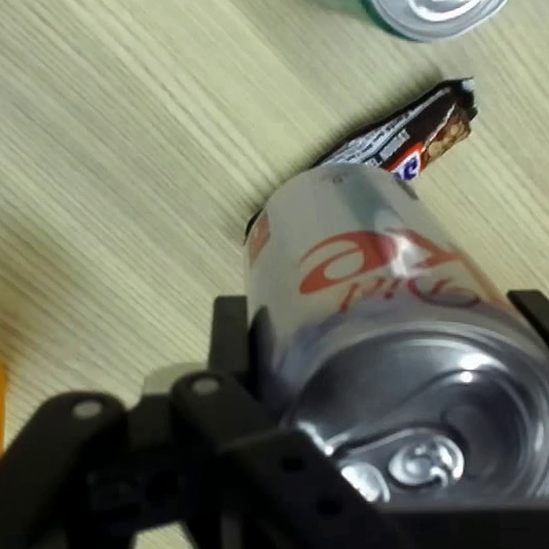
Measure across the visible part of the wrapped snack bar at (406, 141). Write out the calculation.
Real size: about 3.0 cm
Edge pixels: (390, 115), (423, 169)
Apparent size = sqrt((423 - 390)^2 + (169 - 115)^2) = 63 px
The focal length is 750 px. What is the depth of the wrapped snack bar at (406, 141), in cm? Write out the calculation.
Distance = focal length * real size / apparent size = 750 * 3.0 / 63 = 35.7 cm
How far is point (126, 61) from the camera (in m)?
0.343
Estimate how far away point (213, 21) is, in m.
0.340
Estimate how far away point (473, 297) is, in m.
0.136
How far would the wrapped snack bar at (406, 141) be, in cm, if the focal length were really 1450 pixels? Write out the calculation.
Distance = focal length * real size / apparent size = 1450 * 3.0 / 63 = 69.0 cm
